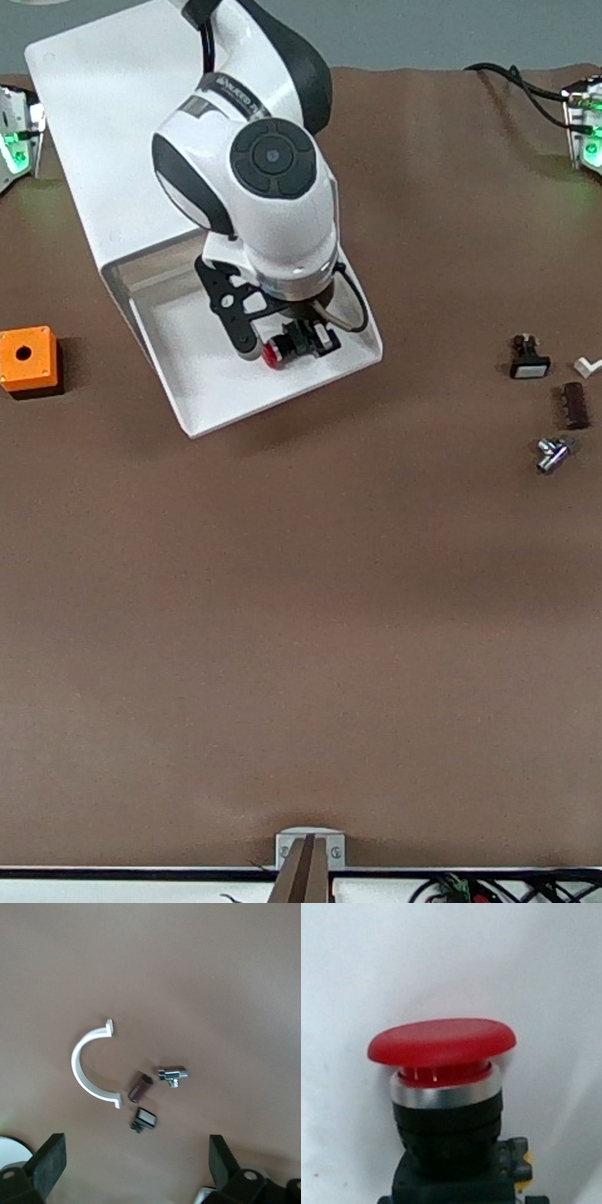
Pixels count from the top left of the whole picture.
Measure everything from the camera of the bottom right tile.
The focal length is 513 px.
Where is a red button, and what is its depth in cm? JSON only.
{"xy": [441, 1046], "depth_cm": 13.4}
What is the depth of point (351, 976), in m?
0.185
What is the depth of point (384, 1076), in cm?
19.3
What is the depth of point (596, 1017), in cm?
19.3
